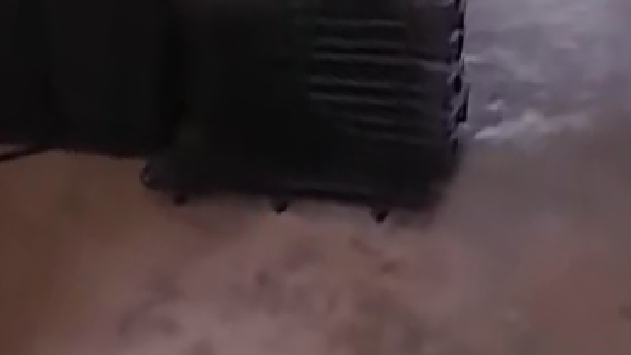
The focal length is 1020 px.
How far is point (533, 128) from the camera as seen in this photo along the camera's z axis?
2547mm

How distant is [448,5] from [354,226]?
1.694ft

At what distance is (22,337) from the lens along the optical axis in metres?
2.12

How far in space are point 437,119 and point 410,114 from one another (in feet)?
0.57

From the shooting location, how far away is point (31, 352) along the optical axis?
78.33 inches

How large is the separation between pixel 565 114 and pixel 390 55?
24.37 inches

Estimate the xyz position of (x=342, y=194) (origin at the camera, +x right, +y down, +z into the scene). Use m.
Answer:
(0.063, 0.039, 2.373)

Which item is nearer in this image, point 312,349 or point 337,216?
point 312,349

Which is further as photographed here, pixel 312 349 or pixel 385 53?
pixel 385 53

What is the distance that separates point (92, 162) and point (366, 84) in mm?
698

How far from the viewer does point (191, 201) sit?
226.8cm

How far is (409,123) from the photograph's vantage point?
2358mm

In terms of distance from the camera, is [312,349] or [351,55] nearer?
[312,349]

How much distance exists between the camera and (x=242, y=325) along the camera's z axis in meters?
1.93

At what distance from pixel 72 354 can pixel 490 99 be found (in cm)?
141.2

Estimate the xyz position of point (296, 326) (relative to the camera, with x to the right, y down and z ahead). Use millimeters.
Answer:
(-33, 265, 1810)

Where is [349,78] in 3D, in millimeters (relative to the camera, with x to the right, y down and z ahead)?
(73, -212, 2207)

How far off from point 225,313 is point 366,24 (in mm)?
656

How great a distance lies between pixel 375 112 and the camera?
226.3 cm

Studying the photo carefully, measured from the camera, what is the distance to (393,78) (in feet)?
7.17

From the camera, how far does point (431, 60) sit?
217.4cm
